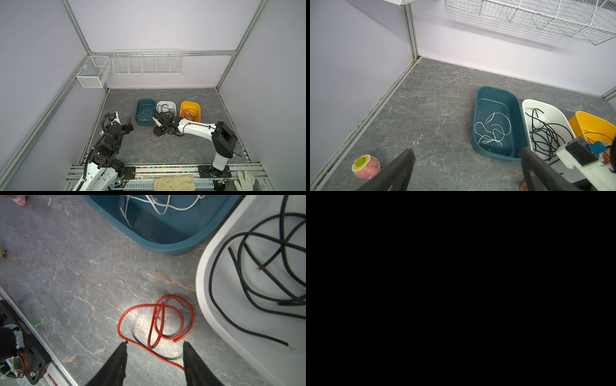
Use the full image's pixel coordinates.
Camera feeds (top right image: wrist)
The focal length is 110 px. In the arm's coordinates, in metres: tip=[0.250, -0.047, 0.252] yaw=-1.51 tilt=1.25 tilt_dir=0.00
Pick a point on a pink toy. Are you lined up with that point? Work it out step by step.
Pink toy: pixel (365, 167)
Going straight down, the gripper lands at: (446, 189)
Offset right in the image ≈ -0.176 m
Offset up in the image ≈ 0.030 m
Image right, in the arm's axes = (cos(yaw), sin(yaw)) = (cos(-1.51), sin(-1.51)) = (0.061, -0.998)
Image up, in the arm's axes = (-sin(yaw), cos(yaw)) = (0.998, 0.061)
Move = offset right × image right + offset up × image up = -0.176 × (0.061, -0.998) + 0.030 × (0.998, 0.061) = (0.019, 0.177) m
New position = tip + move = (0.250, -0.047) + (0.019, 0.177) = (0.269, 0.130) m
Distance to move = √(0.019² + 0.177²) = 0.178 m
Lined up (within 0.02 m)? 0.178 ≥ 0.02, so no
